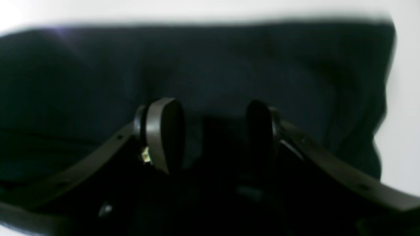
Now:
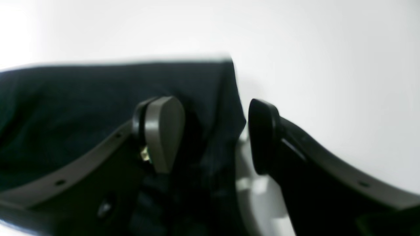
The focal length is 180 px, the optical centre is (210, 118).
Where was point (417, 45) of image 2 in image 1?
out of view
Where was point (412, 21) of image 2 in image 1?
out of view
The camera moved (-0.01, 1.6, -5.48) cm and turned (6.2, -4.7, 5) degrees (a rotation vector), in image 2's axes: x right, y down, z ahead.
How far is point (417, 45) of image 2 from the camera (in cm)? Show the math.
Same point in image 1: out of view, so can't triangulate
Estimated depth ≈ 25.9 cm
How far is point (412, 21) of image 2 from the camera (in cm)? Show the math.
Same point in image 1: out of view, so can't triangulate
Estimated depth ≈ 26.7 cm
